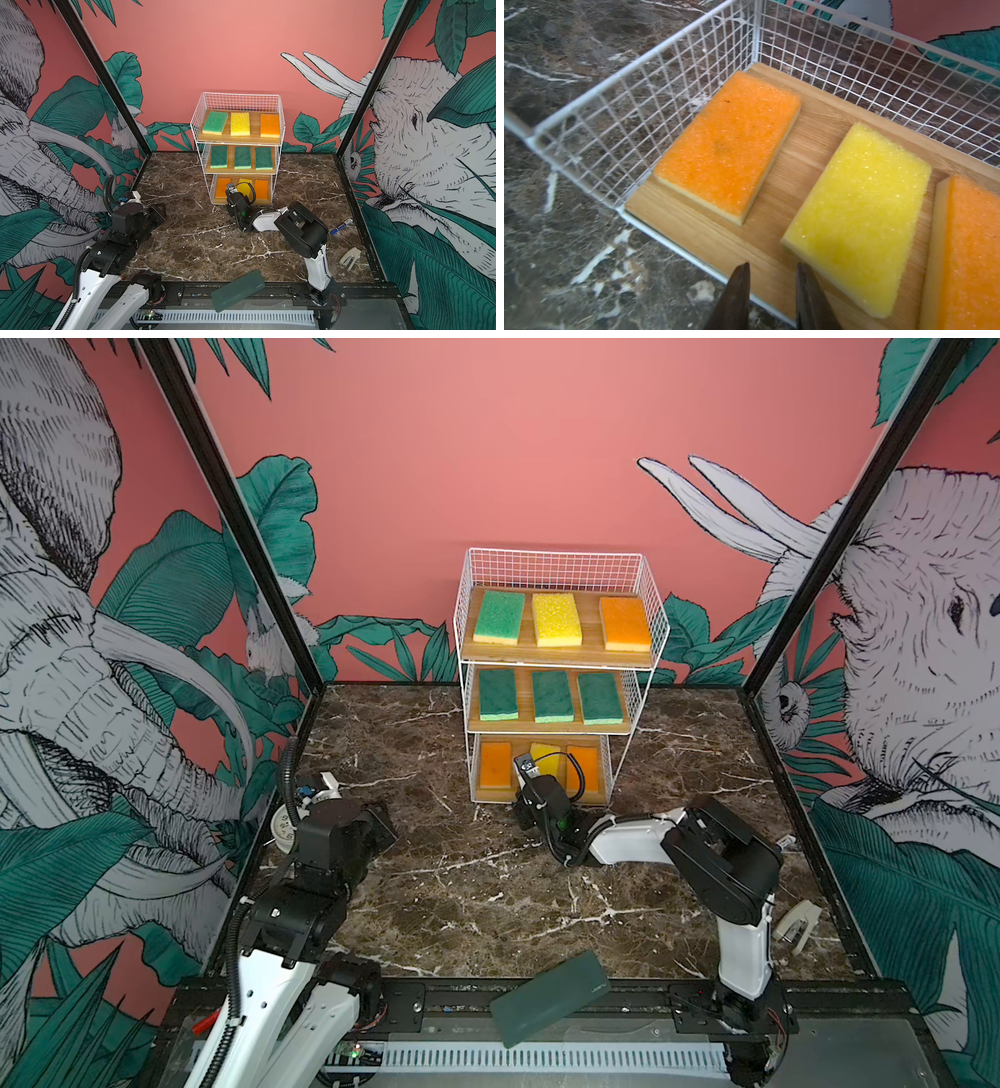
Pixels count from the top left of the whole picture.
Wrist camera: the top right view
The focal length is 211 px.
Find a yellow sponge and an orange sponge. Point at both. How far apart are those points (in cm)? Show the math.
Yellow sponge: pixel (860, 214), depth: about 14.0 cm
Orange sponge: pixel (730, 146), depth: about 15.9 cm
Gap in the image plane: about 10.0 cm
Depth gap = 15.9 - 14.0 = 1.9 cm
Distance = sqrt(gap in the image plane^2 + depth gap^2) = sqrt(10.0^2 + 1.9^2) = 10.2 cm
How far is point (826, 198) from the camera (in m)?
0.14
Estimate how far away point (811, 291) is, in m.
0.07
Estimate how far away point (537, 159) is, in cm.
17.0
